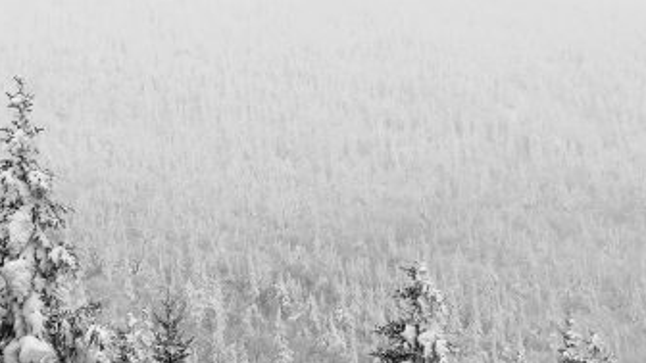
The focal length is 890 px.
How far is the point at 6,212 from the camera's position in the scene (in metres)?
16.7

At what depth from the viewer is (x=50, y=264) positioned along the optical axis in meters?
16.2

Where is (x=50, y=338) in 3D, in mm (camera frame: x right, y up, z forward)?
(-5167, -2957, 16887)

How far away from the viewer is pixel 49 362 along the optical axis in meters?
15.1

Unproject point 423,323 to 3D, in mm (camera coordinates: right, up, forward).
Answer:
(2118, -2992, 19528)

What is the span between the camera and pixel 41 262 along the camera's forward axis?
1616cm

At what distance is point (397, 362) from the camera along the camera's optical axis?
2011 cm

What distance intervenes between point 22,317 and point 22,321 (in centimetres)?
7

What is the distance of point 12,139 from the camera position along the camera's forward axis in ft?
53.8

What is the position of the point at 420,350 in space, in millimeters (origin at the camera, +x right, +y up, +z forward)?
(2028, -3553, 19515)

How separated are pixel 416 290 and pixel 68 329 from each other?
724 centimetres

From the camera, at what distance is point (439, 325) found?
770 inches

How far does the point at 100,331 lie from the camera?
1726cm

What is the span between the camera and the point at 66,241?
17.7m
